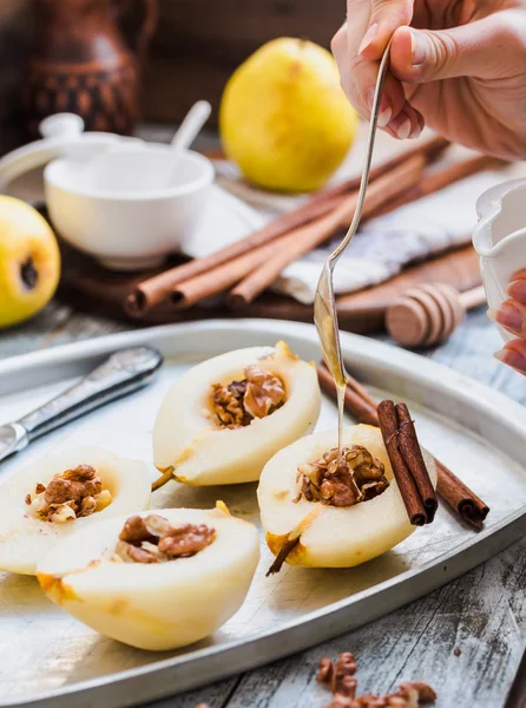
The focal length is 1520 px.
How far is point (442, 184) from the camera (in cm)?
93.3
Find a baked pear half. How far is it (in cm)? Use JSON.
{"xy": [155, 574], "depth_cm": 55.1}
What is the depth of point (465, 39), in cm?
64.5
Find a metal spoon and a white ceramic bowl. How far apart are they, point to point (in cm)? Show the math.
Metal spoon: at (326, 277), depth ≈ 60.7 cm
White ceramic bowl: at (127, 203), depth ≈ 80.0 cm
Difference in the image plane ≈ 10.8 cm
Depth difference = 80.0 - 60.7 = 19.3 cm
Straight-line distance = √(difference in the image plane² + depth difference²) = √(10.8² + 19.3²) = 22.1 cm
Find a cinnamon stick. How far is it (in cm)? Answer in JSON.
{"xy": [267, 233], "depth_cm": 84.2}
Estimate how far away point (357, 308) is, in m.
0.79
